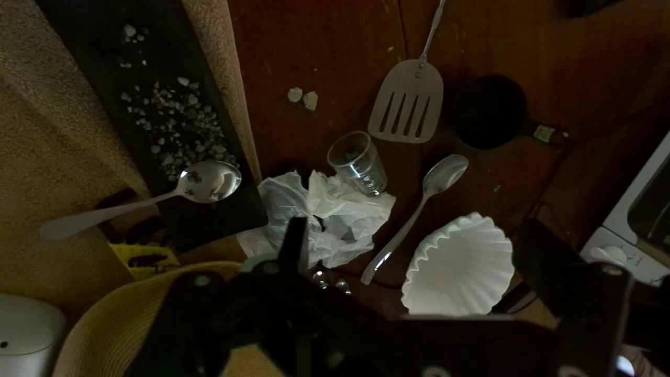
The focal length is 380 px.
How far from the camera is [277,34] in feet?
1.199

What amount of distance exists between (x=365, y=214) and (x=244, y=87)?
0.183m

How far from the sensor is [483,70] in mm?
427

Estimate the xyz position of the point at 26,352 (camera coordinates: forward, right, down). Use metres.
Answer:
(0.378, -0.306, 0.160)

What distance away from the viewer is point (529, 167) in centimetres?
49.6

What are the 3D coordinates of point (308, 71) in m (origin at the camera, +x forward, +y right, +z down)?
(0.385, -0.029, -0.118)

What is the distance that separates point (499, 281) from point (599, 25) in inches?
12.67

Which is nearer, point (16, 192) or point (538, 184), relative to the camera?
point (16, 192)

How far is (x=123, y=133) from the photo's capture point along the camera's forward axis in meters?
0.349

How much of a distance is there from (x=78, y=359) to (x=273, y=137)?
285mm

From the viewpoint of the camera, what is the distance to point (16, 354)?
0.374 metres

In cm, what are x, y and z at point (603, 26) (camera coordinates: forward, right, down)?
(43.6, 30.2, -18.5)

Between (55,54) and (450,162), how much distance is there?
0.398 meters

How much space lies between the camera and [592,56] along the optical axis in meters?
0.448

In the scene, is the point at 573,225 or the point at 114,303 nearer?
the point at 114,303

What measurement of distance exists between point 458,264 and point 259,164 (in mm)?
302

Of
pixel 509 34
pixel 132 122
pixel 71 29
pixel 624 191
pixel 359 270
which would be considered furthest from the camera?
pixel 624 191

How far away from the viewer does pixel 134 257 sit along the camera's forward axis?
1.337 ft

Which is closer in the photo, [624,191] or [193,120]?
[193,120]

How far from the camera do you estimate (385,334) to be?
0.080 meters

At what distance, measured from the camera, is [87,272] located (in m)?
0.415

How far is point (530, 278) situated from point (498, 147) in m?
0.314

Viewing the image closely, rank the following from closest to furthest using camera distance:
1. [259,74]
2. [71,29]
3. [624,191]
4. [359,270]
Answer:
1. [71,29]
2. [259,74]
3. [359,270]
4. [624,191]
